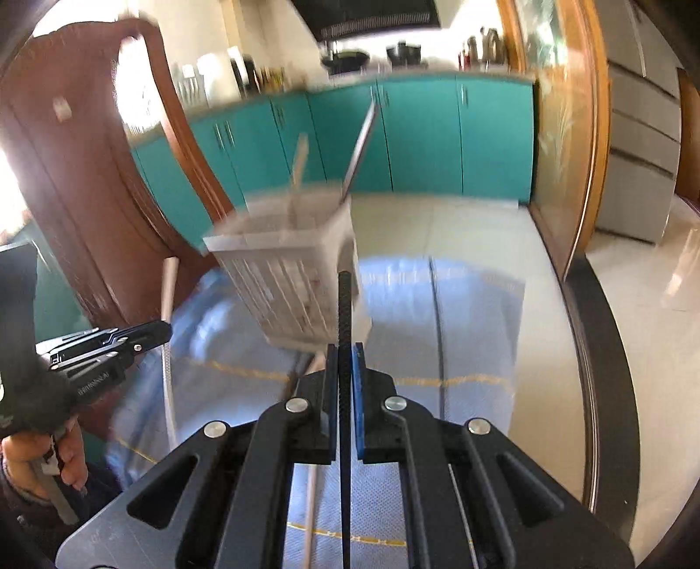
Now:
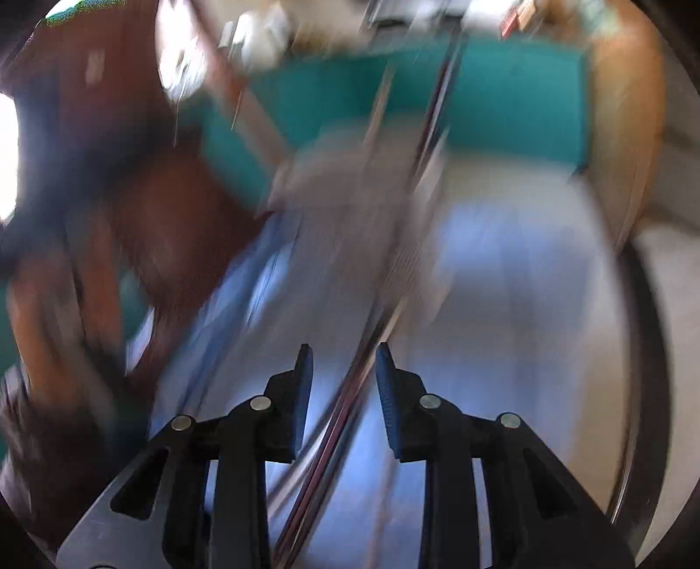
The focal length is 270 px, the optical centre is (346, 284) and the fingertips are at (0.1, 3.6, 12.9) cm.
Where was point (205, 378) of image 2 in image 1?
[157, 413]
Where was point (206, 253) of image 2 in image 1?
[155, 293]
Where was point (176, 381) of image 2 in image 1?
[127, 418]
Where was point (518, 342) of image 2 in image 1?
[446, 372]
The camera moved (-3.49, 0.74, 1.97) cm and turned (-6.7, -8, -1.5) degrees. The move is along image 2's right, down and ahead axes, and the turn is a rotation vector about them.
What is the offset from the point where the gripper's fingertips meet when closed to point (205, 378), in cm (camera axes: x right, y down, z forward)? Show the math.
In image 1: (157, 413)
Lens distortion: too large to triangulate
Estimated depth ≈ 29.0 cm
Right of the camera ≈ -17.6 cm
Down from the camera ≈ 11.9 cm
Offset = (right, down, depth) - fingertips = (-17.6, 11.9, 29.0) - (0.1, 3.6, 12.9) = (-17.7, 8.3, 16.1) cm
Between the fingers? no
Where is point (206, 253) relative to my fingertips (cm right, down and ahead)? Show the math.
In image 1: (155, 293)
Lens distortion: too large to triangulate
Estimated depth ≈ 30.7 cm
Right of the camera ≈ -17.6 cm
Down from the camera ≈ -3.8 cm
Offset = (right, down, depth) - fingertips = (-17.6, -3.8, 30.7) - (0.1, 3.6, 12.9) = (-17.7, -7.4, 17.8) cm
Between the fingers? no
